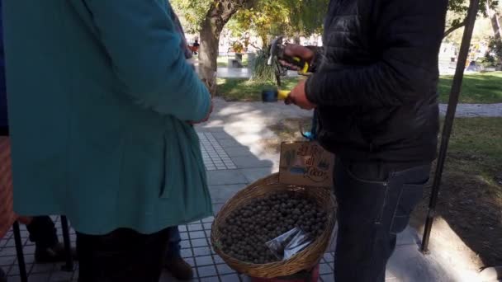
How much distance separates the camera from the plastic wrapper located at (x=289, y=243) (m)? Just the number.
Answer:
2.72
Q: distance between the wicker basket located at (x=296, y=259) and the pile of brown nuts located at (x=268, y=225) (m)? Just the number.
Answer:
0.38
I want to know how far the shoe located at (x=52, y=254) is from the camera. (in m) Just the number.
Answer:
3.11
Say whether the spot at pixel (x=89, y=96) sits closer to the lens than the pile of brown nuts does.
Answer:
yes
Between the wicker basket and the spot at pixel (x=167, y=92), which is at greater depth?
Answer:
wicker basket
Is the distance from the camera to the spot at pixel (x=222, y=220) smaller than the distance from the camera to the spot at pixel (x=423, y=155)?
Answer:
no
